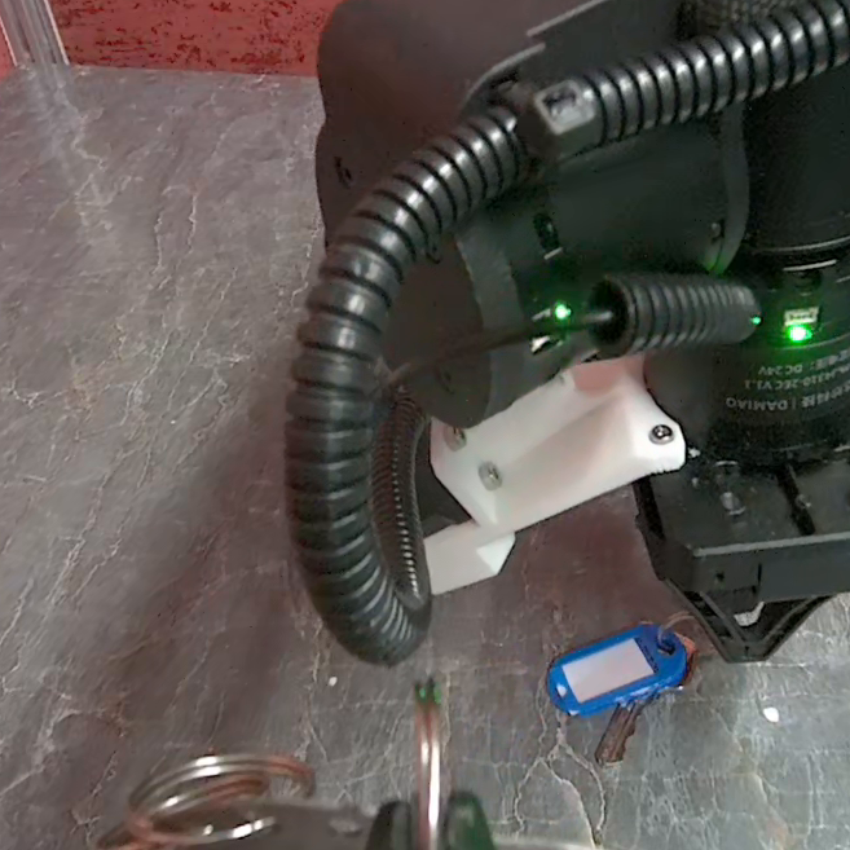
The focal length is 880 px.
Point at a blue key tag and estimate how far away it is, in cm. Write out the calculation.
Location: (612, 673)
Endpoints: (549, 697), (684, 647)
Apparent size = √((684 - 549)² + (697 - 647)²) = 144 px
Actual size ≈ 5.0 cm
Distance from the camera = focal length · actual size / apparent size = 880 · 5.0 / 144 = 30.6 cm
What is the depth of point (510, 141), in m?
0.116
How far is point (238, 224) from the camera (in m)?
0.546
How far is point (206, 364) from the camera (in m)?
0.447
